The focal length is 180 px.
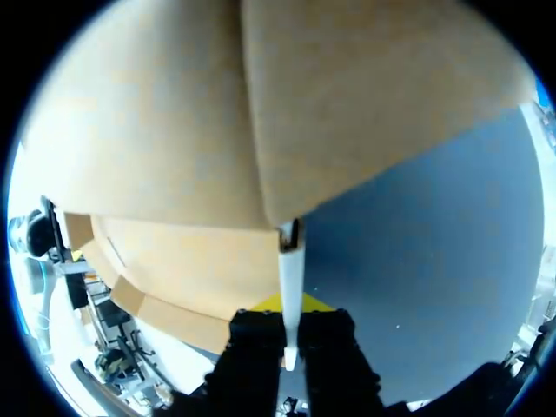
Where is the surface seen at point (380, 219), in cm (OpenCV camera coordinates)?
(8.4, -0.4, 15.5)

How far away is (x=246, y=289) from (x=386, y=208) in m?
0.14

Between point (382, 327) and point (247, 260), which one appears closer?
point (247, 260)

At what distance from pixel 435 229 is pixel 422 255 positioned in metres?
0.03

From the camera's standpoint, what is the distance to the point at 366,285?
0.514ft

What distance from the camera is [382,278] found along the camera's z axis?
152 mm

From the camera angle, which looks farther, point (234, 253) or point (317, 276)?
point (317, 276)

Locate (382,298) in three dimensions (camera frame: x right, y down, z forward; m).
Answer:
(0.090, 0.074, 0.151)

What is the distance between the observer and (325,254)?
169mm

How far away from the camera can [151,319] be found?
0.14m

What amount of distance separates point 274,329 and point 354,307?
124mm

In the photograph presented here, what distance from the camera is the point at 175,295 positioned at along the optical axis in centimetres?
14.2

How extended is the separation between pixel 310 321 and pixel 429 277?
0.15 meters

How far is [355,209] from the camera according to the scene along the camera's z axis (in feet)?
0.53

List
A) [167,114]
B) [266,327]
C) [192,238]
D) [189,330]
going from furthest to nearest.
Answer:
[189,330] → [192,238] → [266,327] → [167,114]

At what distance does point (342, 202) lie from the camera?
16.6 cm

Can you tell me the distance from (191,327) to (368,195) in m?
0.22

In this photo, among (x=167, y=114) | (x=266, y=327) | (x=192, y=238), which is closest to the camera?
(x=167, y=114)

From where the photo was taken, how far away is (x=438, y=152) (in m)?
0.14

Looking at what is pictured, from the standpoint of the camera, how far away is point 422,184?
14.3cm

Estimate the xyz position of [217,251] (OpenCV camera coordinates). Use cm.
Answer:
(-4.5, 1.8, 10.6)

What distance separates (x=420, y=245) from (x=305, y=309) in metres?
0.13

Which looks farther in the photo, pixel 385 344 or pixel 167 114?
pixel 385 344
